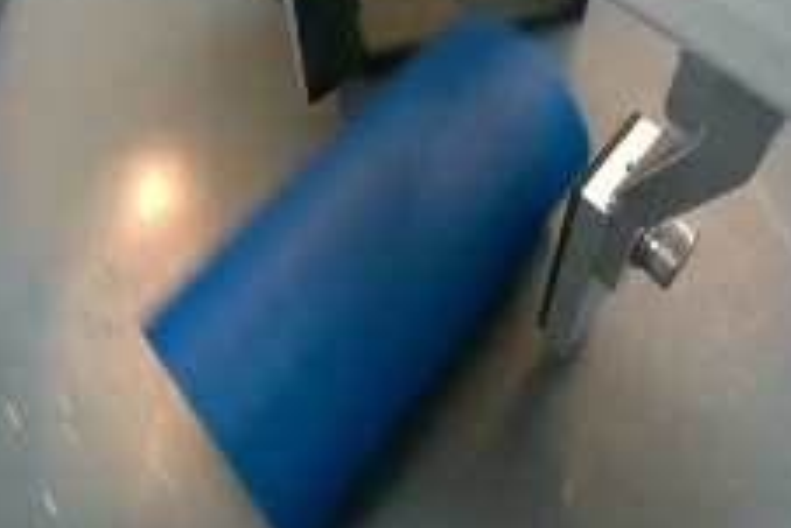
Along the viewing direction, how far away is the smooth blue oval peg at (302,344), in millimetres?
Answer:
102 mm from the camera.
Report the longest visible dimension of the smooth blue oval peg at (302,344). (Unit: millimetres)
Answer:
It's 97 mm long.
